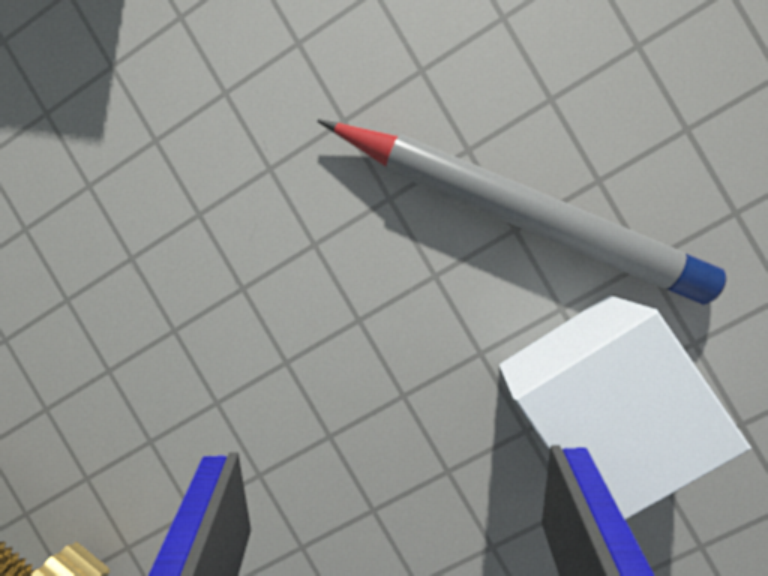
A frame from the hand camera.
camera to the cube distance pls
I need it in cm. Roughly is fine.
Answer:
12
Would the jaws have to travel up or down in the wrist-cam image to be aimed directly at the cube?
Answer:
up
Relative to my fingertips, how far to the side is the cube? I need it in cm. Roughly is fine. Positive means left.
Answer:
-5
